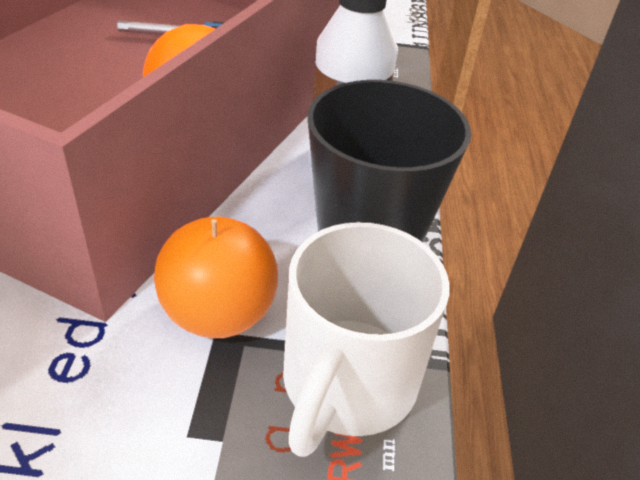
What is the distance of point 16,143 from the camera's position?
292mm

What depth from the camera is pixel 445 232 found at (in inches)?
72.21

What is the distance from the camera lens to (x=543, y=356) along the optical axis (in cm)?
121.4

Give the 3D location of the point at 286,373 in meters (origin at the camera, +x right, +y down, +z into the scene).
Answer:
(-0.017, 0.069, 0.328)

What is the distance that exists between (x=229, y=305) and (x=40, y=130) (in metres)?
0.120

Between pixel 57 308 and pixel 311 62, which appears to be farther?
pixel 311 62

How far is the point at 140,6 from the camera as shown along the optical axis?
650 millimetres

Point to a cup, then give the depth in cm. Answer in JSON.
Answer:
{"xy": [383, 139], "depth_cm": 40.3}

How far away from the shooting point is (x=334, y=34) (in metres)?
0.406

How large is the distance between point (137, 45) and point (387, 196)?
1.195 ft

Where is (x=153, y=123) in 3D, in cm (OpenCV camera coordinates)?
(-8.7, -6.1, 33.3)

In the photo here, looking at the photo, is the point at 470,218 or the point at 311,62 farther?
the point at 470,218

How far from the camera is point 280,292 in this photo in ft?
1.265

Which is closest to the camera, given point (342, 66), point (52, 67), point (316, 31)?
point (342, 66)

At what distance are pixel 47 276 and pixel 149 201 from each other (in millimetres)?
71

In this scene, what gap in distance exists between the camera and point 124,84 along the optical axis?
539mm

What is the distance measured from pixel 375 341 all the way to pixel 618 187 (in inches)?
33.07

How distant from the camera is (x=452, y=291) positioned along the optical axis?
1667mm
